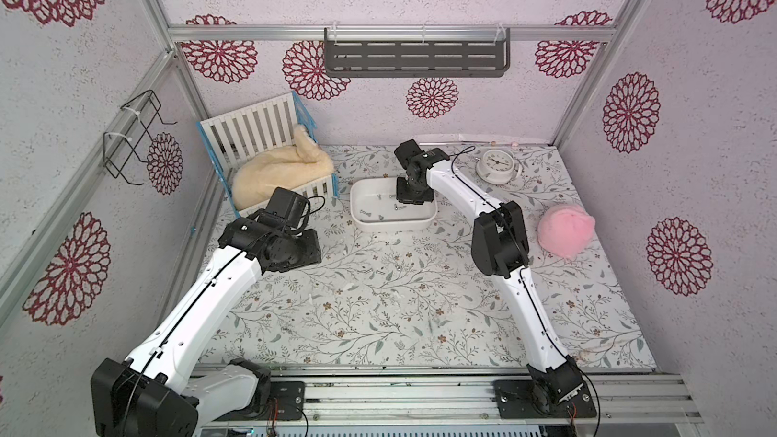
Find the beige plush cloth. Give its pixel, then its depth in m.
(259, 174), 1.036 m
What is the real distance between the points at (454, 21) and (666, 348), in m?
0.937
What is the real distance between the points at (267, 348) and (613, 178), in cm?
101.6
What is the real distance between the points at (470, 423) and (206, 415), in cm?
51.5
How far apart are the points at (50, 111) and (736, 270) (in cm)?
128.5
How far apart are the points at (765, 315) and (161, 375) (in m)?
0.945
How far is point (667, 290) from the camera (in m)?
0.821
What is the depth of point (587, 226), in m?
0.920
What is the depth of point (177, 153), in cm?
103.4
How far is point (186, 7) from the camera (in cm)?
91.0
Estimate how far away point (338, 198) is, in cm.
110.1
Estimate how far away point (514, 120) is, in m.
1.228
